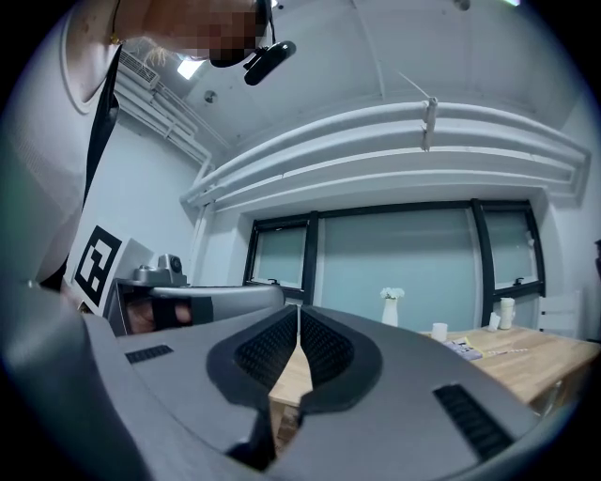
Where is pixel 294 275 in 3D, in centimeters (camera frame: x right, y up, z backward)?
(-9.3, -42.9, -151.6)

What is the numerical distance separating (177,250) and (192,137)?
173.9cm

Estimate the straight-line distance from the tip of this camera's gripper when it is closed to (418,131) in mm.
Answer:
1224

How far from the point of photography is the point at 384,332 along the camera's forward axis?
0.208 feet

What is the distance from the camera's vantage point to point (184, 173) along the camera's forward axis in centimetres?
185.1

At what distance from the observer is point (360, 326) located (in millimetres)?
72

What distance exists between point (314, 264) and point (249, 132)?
7.727 ft

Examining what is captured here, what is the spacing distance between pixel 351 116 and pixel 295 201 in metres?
0.872

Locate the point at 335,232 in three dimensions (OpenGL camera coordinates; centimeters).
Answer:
(34.6, 4.4, -146.6)

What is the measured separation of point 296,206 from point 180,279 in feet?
4.567

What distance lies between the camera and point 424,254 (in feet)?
3.317

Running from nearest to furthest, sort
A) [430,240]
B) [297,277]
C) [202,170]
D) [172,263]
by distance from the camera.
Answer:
[172,263], [430,240], [297,277], [202,170]

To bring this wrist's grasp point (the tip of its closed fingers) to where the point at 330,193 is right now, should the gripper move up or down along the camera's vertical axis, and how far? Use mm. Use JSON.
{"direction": "up", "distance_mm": 446}

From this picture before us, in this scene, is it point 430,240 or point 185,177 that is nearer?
point 430,240

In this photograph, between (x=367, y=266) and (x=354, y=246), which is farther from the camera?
(x=354, y=246)

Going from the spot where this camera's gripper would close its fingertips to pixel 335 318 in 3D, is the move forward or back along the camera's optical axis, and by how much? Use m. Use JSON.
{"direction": "back", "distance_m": 0.021}

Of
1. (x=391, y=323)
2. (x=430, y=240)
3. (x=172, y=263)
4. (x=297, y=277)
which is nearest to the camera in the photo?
(x=172, y=263)

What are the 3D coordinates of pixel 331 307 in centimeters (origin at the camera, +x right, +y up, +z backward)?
(27.7, -67.8, -125.2)

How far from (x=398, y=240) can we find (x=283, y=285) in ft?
4.202

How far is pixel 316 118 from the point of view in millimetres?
1509

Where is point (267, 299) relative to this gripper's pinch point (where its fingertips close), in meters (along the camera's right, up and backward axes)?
(-0.024, -0.002, -0.010)

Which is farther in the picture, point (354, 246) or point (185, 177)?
point (185, 177)

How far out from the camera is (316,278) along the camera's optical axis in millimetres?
1384

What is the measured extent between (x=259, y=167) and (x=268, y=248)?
0.985 meters

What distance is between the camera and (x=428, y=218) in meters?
1.065

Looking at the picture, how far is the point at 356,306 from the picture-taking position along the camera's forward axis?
1158 millimetres

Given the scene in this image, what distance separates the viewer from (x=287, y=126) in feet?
5.678
